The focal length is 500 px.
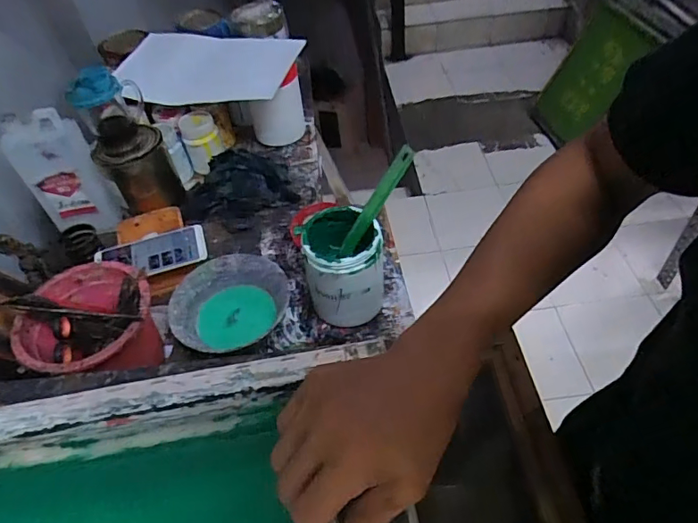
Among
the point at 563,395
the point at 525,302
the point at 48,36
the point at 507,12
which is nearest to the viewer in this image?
the point at 525,302

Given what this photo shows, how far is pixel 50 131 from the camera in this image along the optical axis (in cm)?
71.2

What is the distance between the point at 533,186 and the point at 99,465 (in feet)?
1.346

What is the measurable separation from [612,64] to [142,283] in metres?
1.998

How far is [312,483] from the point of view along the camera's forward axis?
0.270 metres

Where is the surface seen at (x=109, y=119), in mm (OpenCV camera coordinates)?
(-372, -221, 776)

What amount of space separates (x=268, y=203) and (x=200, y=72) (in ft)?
1.264

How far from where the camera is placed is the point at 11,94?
920 mm

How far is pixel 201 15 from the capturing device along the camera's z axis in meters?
1.052

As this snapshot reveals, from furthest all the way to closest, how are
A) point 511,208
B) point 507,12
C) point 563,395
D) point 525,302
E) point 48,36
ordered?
1. point 507,12
2. point 563,395
3. point 48,36
4. point 511,208
5. point 525,302

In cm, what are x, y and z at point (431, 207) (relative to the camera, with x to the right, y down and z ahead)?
(32.0, -20.9, 193.7)

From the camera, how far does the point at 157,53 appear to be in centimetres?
95.6

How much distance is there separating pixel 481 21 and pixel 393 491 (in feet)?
8.771

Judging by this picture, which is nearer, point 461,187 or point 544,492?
point 544,492

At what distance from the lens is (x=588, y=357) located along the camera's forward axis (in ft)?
5.094

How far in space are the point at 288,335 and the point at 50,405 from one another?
1.032 feet

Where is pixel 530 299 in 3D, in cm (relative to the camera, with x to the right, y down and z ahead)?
(12.9, 2.7, 35.5)

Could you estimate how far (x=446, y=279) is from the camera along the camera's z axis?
1.868 m

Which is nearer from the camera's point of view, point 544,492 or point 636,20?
point 544,492

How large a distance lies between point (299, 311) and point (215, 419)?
0.953ft

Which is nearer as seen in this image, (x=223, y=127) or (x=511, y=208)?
(x=511, y=208)

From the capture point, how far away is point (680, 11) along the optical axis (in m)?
1.845

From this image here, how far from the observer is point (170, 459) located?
1.307 feet
